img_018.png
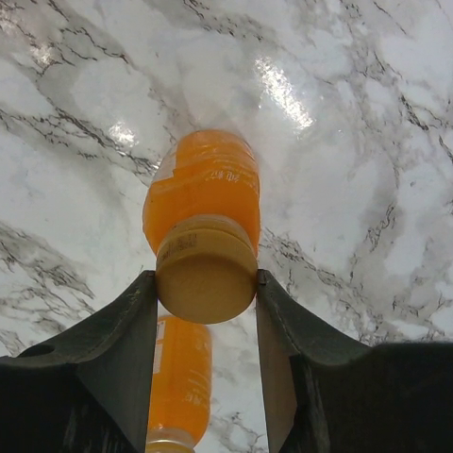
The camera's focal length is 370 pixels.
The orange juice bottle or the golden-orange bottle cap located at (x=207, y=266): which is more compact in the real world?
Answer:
The golden-orange bottle cap.
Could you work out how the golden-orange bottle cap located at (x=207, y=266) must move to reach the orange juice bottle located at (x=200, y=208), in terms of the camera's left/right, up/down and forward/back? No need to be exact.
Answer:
Left 0 centimeters, up 2 centimeters, forward 3 centimeters.
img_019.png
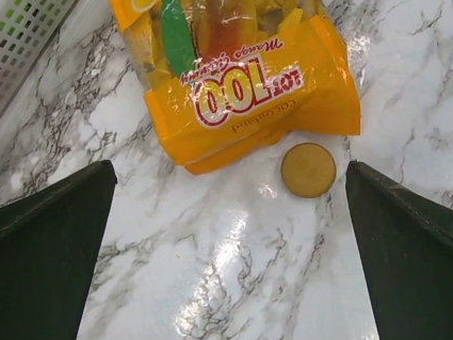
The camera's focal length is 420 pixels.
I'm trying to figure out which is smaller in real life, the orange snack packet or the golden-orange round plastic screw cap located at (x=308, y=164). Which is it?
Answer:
The golden-orange round plastic screw cap.
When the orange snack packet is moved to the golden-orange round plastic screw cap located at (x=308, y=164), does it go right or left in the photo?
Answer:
Right.
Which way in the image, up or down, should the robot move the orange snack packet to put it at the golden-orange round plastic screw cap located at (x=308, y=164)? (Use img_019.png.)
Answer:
Down.
